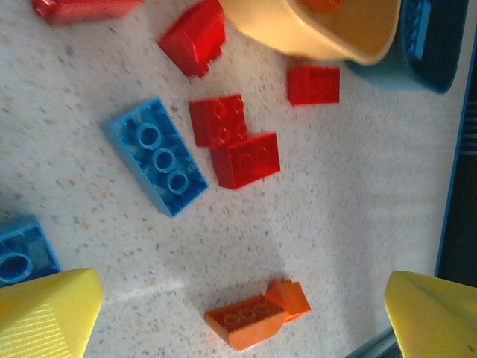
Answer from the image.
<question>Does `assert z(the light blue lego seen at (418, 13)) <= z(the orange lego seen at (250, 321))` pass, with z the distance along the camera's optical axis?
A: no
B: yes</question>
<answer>A: no</answer>
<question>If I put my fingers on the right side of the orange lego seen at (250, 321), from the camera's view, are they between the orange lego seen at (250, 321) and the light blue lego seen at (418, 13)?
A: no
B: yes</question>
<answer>B: yes</answer>
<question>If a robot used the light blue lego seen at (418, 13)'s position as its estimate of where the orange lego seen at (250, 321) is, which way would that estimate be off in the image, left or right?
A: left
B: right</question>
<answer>B: right</answer>
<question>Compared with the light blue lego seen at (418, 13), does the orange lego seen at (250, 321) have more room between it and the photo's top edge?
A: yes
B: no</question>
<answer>A: yes</answer>
